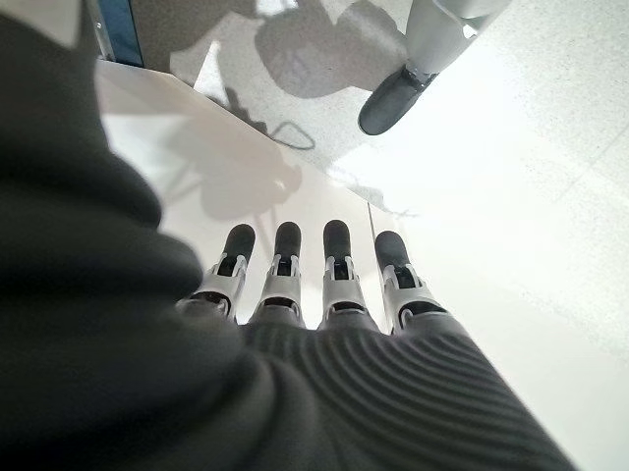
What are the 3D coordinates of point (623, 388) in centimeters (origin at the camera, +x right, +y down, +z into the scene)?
(46.2, 20.9, 38.8)

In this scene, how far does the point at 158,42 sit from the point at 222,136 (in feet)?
1.18

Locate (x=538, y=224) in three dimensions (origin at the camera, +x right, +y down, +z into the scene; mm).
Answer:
(477, -26, 565)

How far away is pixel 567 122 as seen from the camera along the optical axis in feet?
1.61

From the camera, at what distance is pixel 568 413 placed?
0.771 feet

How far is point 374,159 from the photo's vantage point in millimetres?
575

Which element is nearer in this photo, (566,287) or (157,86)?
(157,86)

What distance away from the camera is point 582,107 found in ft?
1.57

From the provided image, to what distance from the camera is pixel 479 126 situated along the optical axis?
522mm

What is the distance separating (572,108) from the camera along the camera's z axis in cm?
48.3

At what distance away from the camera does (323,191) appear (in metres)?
0.41

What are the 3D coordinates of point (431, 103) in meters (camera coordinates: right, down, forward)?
(0.251, -0.238, 0.522)

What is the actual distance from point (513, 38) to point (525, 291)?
1.568 feet

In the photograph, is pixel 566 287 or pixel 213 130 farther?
pixel 566 287

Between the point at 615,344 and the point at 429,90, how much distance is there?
67.0cm

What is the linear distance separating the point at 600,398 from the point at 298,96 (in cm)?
60.0

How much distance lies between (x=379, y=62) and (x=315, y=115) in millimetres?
138

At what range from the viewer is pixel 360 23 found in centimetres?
49.7

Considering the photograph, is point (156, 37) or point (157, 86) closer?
point (157, 86)

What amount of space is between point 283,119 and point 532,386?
53.4cm

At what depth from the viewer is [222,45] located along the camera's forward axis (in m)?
0.55
